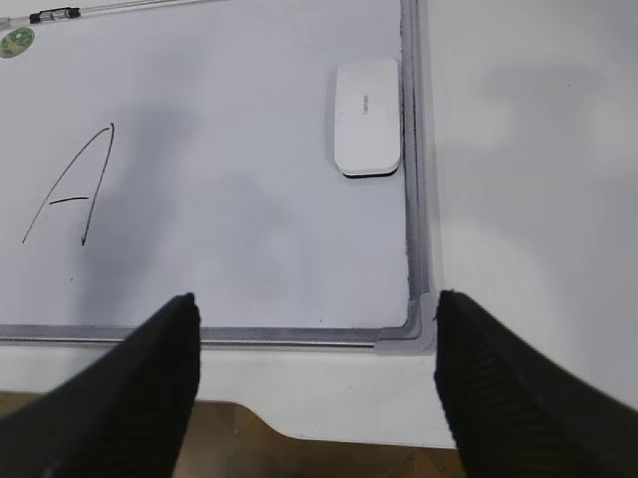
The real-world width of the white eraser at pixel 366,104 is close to 2.4 inches.
